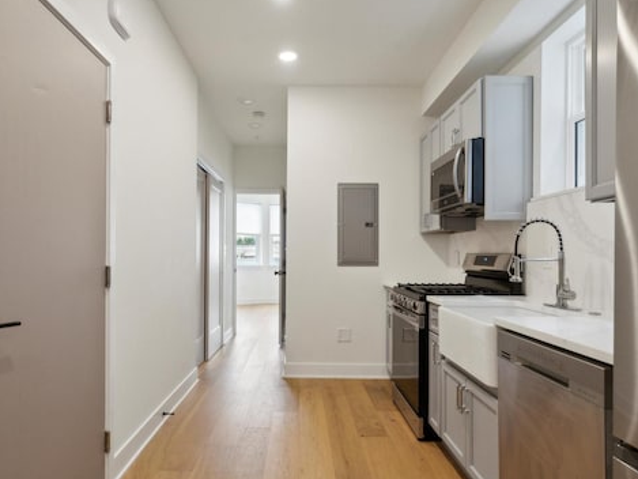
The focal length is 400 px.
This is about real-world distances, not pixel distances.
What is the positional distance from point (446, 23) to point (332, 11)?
2.76ft

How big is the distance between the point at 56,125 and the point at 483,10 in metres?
2.61

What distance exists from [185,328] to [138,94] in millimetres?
1851

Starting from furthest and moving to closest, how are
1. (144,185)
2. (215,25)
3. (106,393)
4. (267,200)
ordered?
(267,200)
(215,25)
(144,185)
(106,393)

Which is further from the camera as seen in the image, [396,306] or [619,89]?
[396,306]

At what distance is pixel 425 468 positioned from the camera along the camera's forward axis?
2.19 m

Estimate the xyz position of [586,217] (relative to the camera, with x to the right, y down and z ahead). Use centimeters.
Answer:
(133, -11, 207)

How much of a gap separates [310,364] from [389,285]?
1093 mm

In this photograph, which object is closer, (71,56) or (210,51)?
(71,56)

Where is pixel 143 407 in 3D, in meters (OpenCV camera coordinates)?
(-1.07, 1.02, 2.34)

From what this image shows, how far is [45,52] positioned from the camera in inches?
58.3

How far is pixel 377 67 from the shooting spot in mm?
3655

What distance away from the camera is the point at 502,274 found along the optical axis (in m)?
2.83

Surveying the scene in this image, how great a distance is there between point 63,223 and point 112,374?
0.82m

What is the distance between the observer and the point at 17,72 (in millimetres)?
1330

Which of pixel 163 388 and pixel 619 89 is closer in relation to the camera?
pixel 619 89

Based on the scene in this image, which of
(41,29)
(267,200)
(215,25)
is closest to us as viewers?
(41,29)

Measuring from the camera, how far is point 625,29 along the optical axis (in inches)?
39.7

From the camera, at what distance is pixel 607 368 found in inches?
41.2

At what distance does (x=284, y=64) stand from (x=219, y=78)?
2.25 feet

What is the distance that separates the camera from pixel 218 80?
12.7 ft

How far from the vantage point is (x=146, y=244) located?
2.45 m

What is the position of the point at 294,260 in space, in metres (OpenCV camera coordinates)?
(-0.25, 0.22, 3.94)
